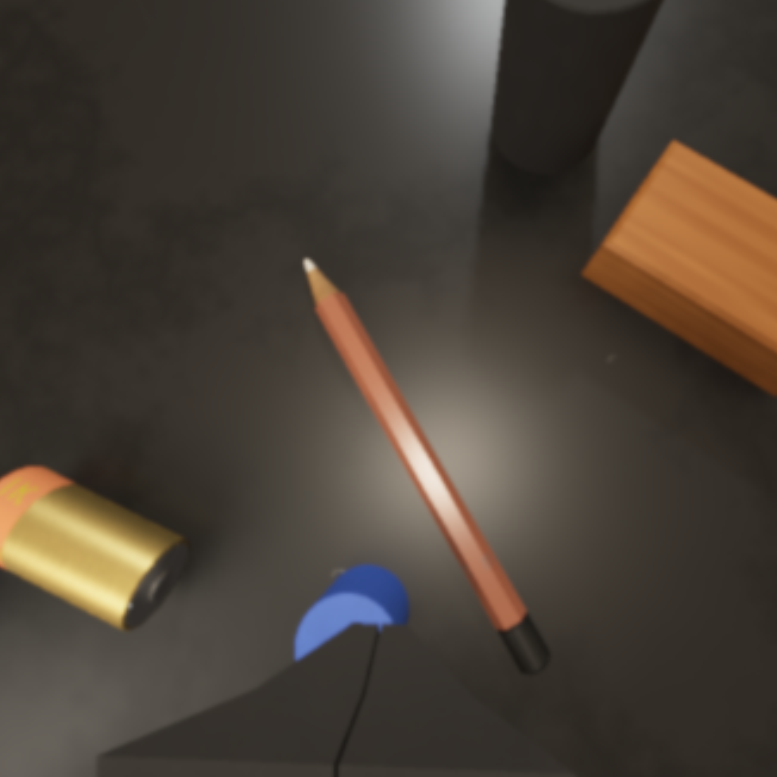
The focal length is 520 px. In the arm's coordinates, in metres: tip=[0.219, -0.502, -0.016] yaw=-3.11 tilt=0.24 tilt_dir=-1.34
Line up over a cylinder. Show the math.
Cylinder: pixel (353, 604)
Where the gripper would land: (385, 620)
Offset right in the image ≈ -0.008 m
Offset up in the image ≈ 0.003 m
Image right, in the arm's axes = (cos(yaw), sin(yaw)) = (cos(-3.11), sin(-3.11)) = (-1.000, -0.032)
Image up, in the arm's axes = (-sin(yaw), cos(yaw)) = (0.032, -1.000)
Move = offset right · image right + offset up · image up = -0.008 · (-1.000, -0.032) + 0.003 · (0.032, -1.000) = (0.008, -0.003) m
New position = tip + move = (0.219, -0.502) + (0.008, -0.003) = (0.227, -0.505) m
Distance to move = √(0.008² + (-0.003)²) = 0.009 m
Lined up to begin with (within 0.02 m)? 0.009 < 0.02, so yes
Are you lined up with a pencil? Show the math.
Pencil: pixel (430, 477)
Where the gripper would land: (385, 620)
Offset right in the image ≈ 0.008 m
Offset up in the image ≈ 0.033 m
Image right, in the arm's axes = (cos(yaw), sin(yaw)) = (cos(-3.11), sin(-3.11)) = (-1.000, -0.032)
Image up, in the arm's axes = (-sin(yaw), cos(yaw)) = (0.032, -1.000)
Move = offset right · image right + offset up · image up = 0.008 · (-1.000, -0.032) + 0.033 · (0.032, -1.000) = (-0.007, -0.033) m
New position = tip + move = (0.219, -0.502) + (-0.007, -0.033) = (0.212, -0.535) m
Distance to move = √((-0.007)² + (-0.033)²) = 0.034 m
Lined up (within 0.02 m)? 0.034 ≥ 0.02, so no
